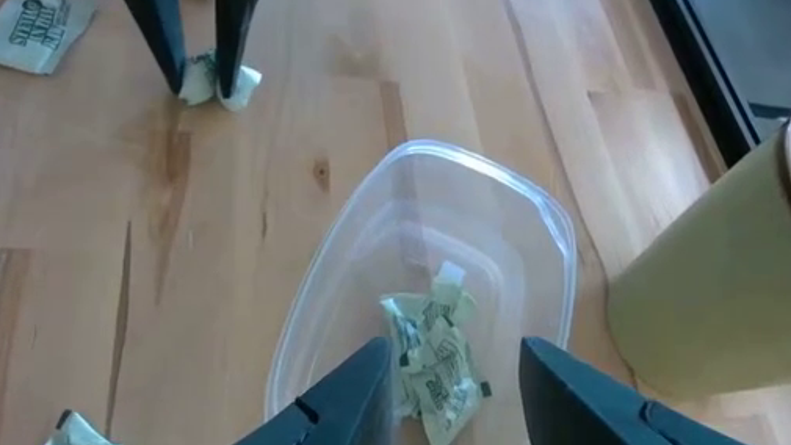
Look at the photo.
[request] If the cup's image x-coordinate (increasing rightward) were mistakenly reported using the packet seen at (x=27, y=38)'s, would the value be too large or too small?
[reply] too small
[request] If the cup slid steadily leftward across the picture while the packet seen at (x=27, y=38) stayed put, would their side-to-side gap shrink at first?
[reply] yes
